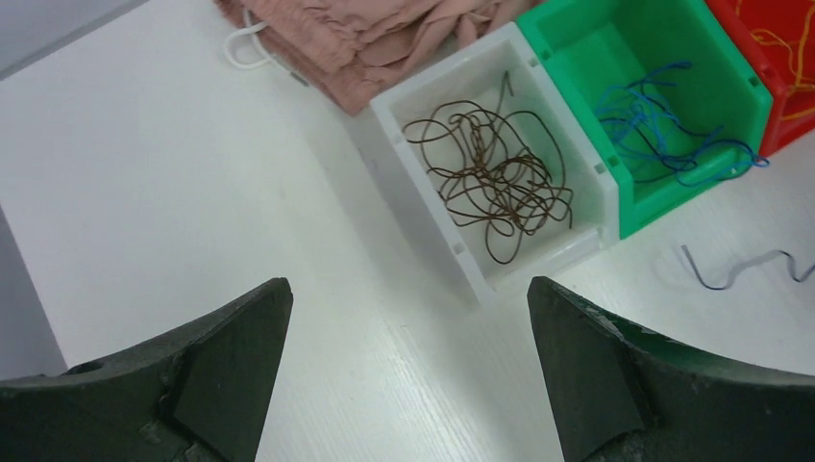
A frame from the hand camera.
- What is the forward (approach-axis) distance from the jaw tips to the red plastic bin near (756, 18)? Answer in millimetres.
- about 288 millimetres
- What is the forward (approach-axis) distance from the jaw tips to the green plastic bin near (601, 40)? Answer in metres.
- about 0.288 metres
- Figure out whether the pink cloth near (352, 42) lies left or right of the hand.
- left
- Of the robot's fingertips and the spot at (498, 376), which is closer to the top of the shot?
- the robot's fingertips
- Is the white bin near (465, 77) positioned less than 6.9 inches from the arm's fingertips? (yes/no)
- no
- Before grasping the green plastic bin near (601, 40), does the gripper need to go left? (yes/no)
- no
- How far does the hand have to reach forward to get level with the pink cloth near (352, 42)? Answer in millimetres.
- about 247 millimetres
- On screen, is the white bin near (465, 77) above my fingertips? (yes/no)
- yes
